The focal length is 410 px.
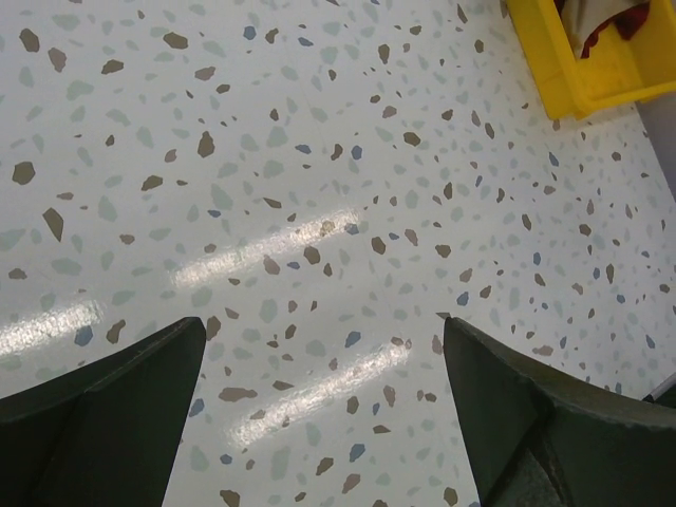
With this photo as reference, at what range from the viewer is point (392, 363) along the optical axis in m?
0.403

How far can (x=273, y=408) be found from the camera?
0.356 m

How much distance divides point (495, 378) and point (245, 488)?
312 millimetres

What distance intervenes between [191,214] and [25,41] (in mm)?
188

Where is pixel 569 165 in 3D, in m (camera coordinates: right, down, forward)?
(0.296, -0.121, 0.537)

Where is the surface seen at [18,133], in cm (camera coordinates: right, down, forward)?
(-25.5, -9.7, 31.9)

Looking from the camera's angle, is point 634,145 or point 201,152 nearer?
point 201,152

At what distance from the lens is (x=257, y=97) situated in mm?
394

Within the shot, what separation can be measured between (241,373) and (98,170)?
205mm

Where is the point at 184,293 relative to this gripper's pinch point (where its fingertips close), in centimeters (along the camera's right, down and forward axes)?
(-12.6, 0.6, 19.6)

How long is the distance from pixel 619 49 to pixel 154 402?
0.767 meters

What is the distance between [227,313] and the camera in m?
0.354

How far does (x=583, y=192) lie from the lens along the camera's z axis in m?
0.539

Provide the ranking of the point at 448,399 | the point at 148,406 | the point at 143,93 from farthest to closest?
the point at 448,399 > the point at 143,93 > the point at 148,406

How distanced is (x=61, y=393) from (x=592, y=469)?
0.094 metres

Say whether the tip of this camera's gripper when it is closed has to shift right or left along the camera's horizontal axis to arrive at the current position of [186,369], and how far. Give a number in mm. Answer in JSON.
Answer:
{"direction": "left", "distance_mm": 42}

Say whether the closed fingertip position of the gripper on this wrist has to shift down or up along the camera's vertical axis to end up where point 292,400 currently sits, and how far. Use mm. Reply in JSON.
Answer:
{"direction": "down", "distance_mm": 103}

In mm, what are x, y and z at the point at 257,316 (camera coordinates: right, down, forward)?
(-77, 52, 363)

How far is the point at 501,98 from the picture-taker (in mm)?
510

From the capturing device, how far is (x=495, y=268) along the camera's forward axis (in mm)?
466

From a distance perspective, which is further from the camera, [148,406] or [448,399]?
[448,399]

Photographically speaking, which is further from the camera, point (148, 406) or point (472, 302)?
point (472, 302)

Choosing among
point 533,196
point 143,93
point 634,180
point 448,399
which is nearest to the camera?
point 143,93

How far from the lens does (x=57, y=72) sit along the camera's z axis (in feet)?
1.099

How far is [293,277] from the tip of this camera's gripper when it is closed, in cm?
23.5

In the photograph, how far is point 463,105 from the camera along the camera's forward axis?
48.6 cm

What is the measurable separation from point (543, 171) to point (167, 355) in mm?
521
